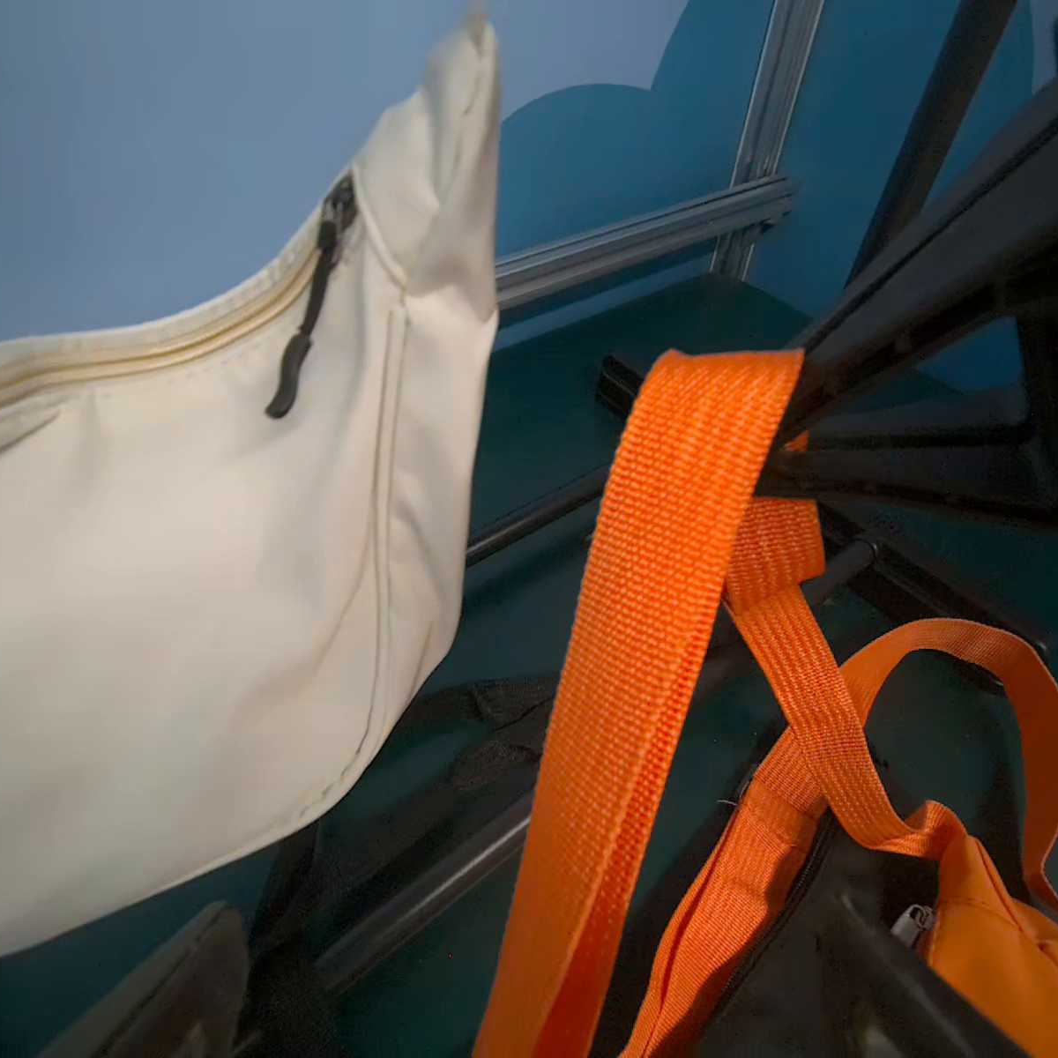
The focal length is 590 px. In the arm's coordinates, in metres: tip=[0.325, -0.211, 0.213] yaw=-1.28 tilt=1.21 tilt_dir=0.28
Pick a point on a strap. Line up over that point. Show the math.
Strap: at (717, 468)
Spot straight below the gripper: (512, 1053)
Offset right in the picture ≈ 0.031 m
Offset up in the picture ≈ 0.051 m
Picture right, in the arm's axes = (cos(yaw), sin(yaw)) = (cos(-1.28), sin(-1.28)) = (0.287, -0.958)
Picture up, in the arm's axes = (-sin(yaw), cos(yaw)) = (0.958, 0.287)
Move = offset right × picture right + offset up × picture up = 0.031 × (0.287, -0.958) + 0.051 × (0.958, 0.287) = (0.058, -0.015) m
New position = tip + move = (0.325, -0.211) + (0.058, -0.015) = (0.383, -0.226) m
Distance to move = √(0.058² + (-0.015)²) = 0.060 m
Lined up before the move (within 0.02 m)? 0.060 ≥ 0.02, so no
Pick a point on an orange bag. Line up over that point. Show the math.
Orange bag: at (688, 538)
Spot straight below the gripper: (512, 1053)
Offset right in the picture ≈ 0.027 m
Offset up in the picture ≈ 0.045 m
Picture right, in the arm's axes = (cos(yaw), sin(yaw)) = (cos(-1.28), sin(-1.28)) = (0.287, -0.958)
Picture up, in the arm's axes = (-sin(yaw), cos(yaw)) = (0.958, 0.287)
Move = offset right × picture right + offset up × picture up = 0.027 × (0.287, -0.958) + 0.045 × (0.958, 0.287) = (0.051, -0.013) m
New position = tip + move = (0.325, -0.211) + (0.051, -0.013) = (0.376, -0.224) m
Distance to move = √(0.051² + (-0.013)²) = 0.053 m
Lined up before the move (within 0.02 m)? 0.053 ≥ 0.02, so no
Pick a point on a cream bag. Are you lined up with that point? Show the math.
Cream bag: at (76, 604)
Spot straight below the gripper: (512, 1053)
Offset right in the picture ≈ -0.124 m
Offset up in the picture ≈ 0.078 m
Picture right, in the arm's axes = (cos(yaw), sin(yaw)) = (cos(-1.28), sin(-1.28)) = (0.287, -0.958)
Picture up, in the arm's axes = (-sin(yaw), cos(yaw)) = (0.958, 0.287)
Move = offset right × picture right + offset up × picture up = -0.124 × (0.287, -0.958) + 0.078 × (0.958, 0.287) = (0.039, 0.141) m
New position = tip + move = (0.325, -0.211) + (0.039, 0.141) = (0.364, -0.070) m
Distance to move = √(0.039² + 0.141²) = 0.146 m
Lined up (within 0.02 m)? 0.146 ≥ 0.02, so no
